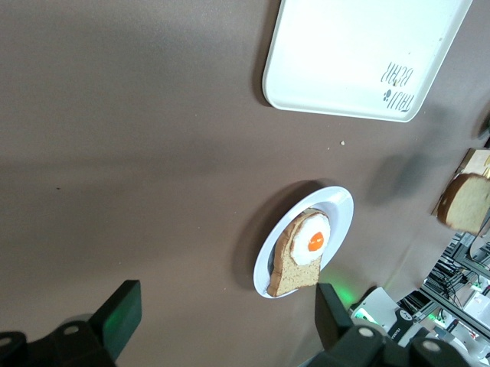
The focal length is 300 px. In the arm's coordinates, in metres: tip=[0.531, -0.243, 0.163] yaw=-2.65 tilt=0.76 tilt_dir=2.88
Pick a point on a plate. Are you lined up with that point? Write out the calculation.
Plate: pixel (334, 200)
Going straight down, the gripper lands at: (132, 174)
Error right in the image ~ 0.283 m
Error up in the image ~ -0.139 m
Image right, in the arm's axes = (cos(yaw), sin(yaw)) = (cos(-2.65), sin(-2.65)) = (-0.882, -0.472)
Image up, in the arm's axes = (-sin(yaw), cos(yaw)) = (0.472, -0.882)
Move = error right * image right + error up * image up = 0.283 * (-0.882, -0.472) + (-0.139) * (0.472, -0.882) = (-0.315, -0.011) m
Goal = tip + move = (0.531, -0.243) + (-0.315, -0.011) = (0.216, -0.254) m
Distance to move = sqrt((-0.315)**2 + (-0.011)**2) = 0.315 m
Lined up (within 0.02 m)? 0.315 >= 0.02, so no
